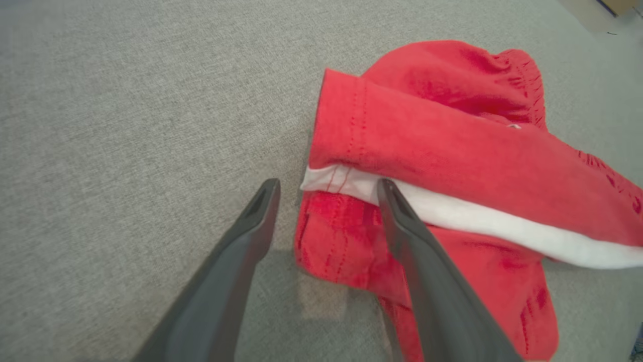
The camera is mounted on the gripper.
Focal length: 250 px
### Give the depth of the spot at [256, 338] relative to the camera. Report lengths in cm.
10.5 centimetres.

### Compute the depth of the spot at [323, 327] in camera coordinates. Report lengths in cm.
11.2 centimetres.

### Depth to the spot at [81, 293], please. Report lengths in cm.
9.6 centimetres.

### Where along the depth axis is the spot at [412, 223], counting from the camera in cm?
8.0 centimetres.

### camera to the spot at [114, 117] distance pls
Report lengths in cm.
12.7 centimetres.

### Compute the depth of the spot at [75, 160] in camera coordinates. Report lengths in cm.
11.4 centimetres.

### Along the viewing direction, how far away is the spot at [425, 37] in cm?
21.4 centimetres.

